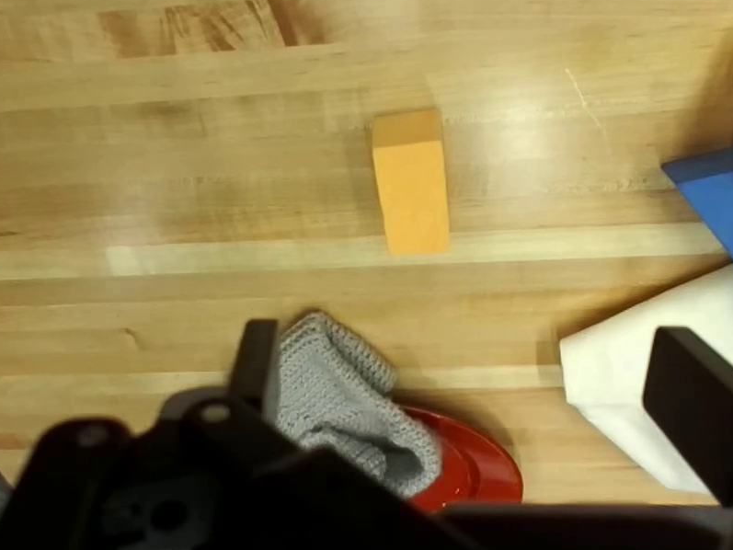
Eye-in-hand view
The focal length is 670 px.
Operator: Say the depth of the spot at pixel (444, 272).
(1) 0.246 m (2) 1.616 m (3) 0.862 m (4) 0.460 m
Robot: (4) 0.460 m
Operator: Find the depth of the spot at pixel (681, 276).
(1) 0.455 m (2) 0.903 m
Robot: (1) 0.455 m
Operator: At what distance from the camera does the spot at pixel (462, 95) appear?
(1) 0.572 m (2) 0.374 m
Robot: (2) 0.374 m
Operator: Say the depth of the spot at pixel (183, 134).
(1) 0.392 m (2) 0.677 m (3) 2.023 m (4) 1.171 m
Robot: (1) 0.392 m
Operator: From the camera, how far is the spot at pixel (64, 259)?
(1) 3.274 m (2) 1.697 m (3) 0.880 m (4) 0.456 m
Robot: (4) 0.456 m
